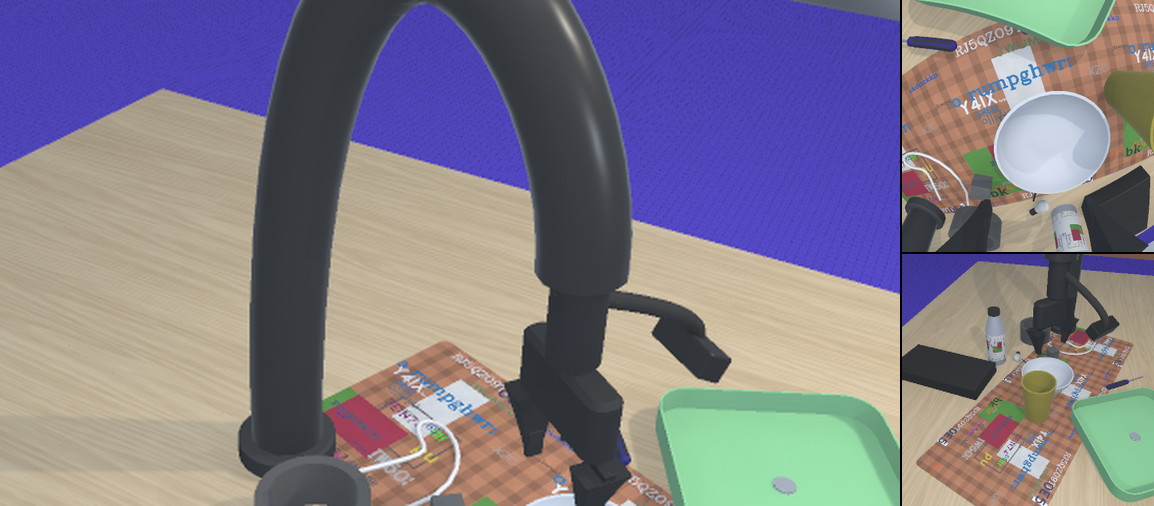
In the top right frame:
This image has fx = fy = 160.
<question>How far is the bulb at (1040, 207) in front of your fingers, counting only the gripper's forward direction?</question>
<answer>Roughly 74 millimeters.</answer>
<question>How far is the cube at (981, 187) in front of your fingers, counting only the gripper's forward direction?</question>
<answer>Roughly 64 millimeters.</answer>
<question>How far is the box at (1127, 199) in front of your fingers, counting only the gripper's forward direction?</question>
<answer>Roughly 62 millimeters.</answer>
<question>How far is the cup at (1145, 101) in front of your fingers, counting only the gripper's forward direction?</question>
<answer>Roughly 10 millimeters.</answer>
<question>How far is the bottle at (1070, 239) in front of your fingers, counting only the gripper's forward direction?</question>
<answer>Roughly 21 millimeters.</answer>
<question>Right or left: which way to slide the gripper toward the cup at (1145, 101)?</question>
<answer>Right, judging by the image.</answer>
